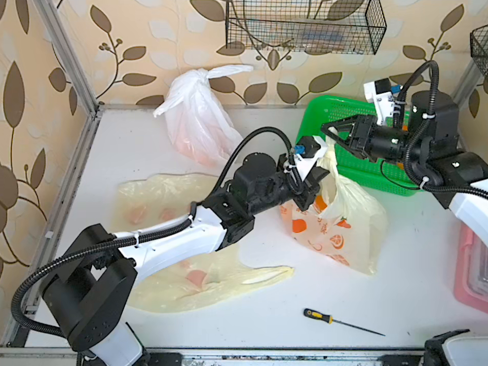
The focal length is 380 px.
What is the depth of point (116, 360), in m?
0.604
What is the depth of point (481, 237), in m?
0.513
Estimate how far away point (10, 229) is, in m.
0.861
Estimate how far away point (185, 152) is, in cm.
106.8
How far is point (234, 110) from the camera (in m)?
1.234
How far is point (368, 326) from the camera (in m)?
0.813
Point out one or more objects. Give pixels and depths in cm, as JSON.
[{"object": "white plastic bag", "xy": [202, 130], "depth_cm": 100.2}, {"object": "yellow black screwdriver", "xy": [316, 314], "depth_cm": 82.1}]
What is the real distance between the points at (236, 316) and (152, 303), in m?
0.187
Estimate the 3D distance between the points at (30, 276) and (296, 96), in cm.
96.2
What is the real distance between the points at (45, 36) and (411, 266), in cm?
111.4
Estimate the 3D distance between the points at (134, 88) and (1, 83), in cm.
40.8
